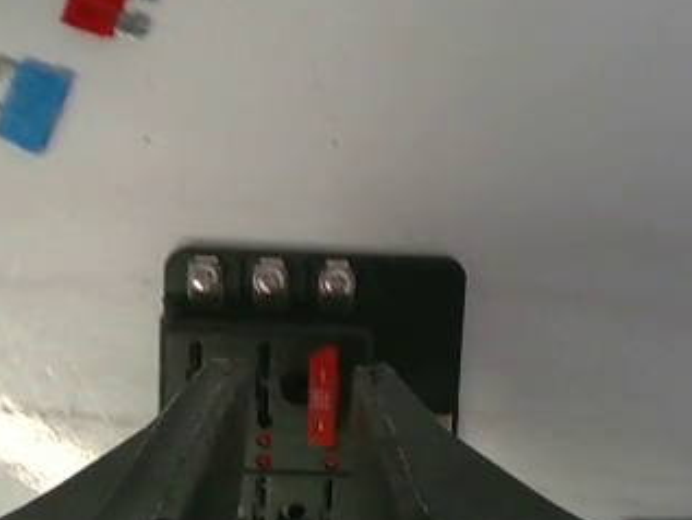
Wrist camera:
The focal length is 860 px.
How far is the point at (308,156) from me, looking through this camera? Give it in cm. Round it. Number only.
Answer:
20
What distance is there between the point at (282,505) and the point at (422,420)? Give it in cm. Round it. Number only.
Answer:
9
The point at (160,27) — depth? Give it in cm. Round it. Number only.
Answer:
20
